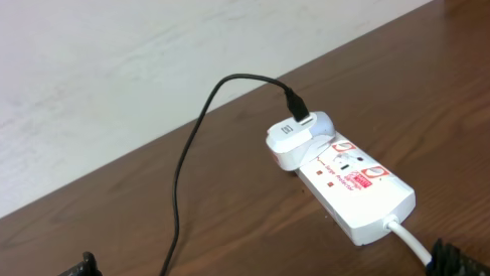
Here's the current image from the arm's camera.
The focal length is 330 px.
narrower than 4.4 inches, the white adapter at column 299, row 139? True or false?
True.
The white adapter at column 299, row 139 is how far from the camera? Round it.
13 inches.
